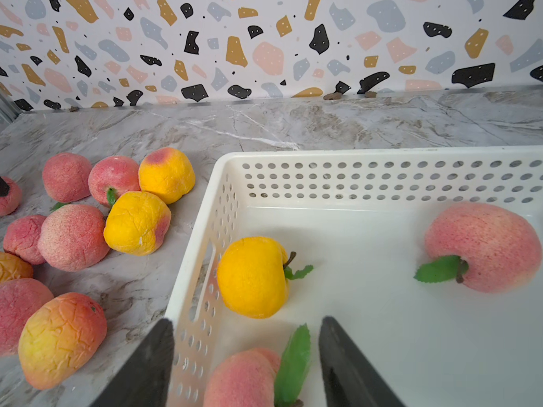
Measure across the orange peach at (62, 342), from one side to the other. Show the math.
Actual size ≈ 5.9 cm
Edge pixels: (37, 311), (82, 365)
Size in pixels = √((82 - 37)² + (365 - 311)²) = 70 px
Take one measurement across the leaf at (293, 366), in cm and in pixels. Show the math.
Actual size ≈ 1.9 cm
Edge pixels: (280, 363), (308, 371)
Size in pixels = √((308 - 280)² + (371 - 363)²) = 29 px
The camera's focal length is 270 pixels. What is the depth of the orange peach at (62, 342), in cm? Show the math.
Distance = focal length · actual size / size in pixels = 270 · 5.9 / 70 = 22.8 cm
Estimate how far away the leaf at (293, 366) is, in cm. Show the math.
Distance = focal length · actual size / size in pixels = 270 · 1.9 / 29 = 17.7 cm
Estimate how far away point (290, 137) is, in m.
0.421
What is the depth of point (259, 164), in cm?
29.4
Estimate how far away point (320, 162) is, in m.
0.277
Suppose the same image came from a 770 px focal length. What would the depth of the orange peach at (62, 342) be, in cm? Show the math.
Distance = focal length · actual size / size in pixels = 770 · 5.9 / 70 = 64.9 cm
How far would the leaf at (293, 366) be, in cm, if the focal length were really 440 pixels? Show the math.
Distance = focal length · actual size / size in pixels = 440 · 1.9 / 29 = 28.8 cm
